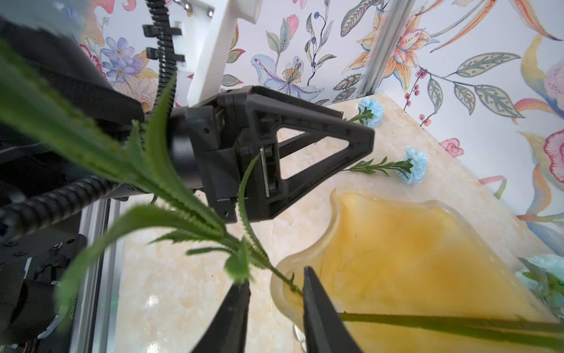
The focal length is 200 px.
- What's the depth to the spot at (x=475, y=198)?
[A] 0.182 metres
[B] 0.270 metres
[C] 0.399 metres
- [C] 0.399 metres
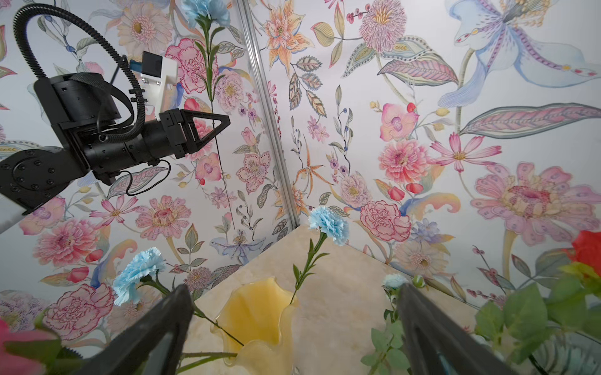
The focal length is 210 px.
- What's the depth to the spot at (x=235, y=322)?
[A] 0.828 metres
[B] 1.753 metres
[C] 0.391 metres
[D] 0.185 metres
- [C] 0.391 metres
